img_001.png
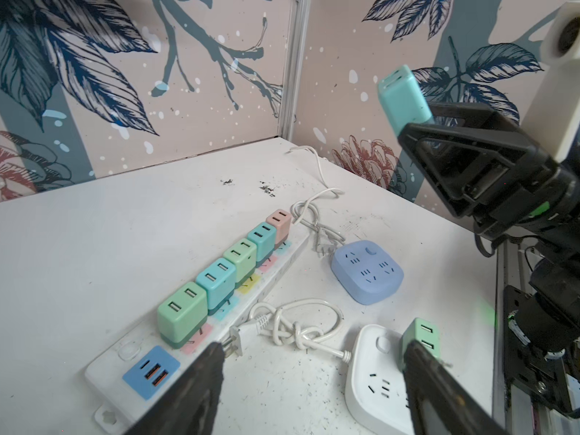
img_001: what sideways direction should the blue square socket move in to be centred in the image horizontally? right
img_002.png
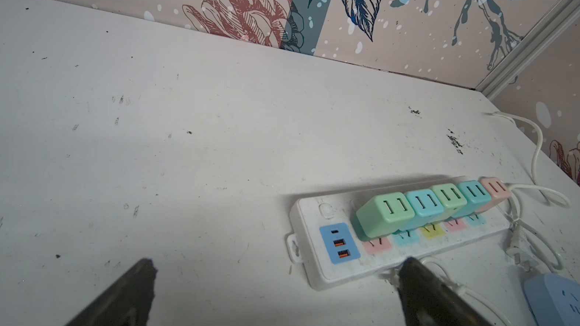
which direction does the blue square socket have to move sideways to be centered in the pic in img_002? left
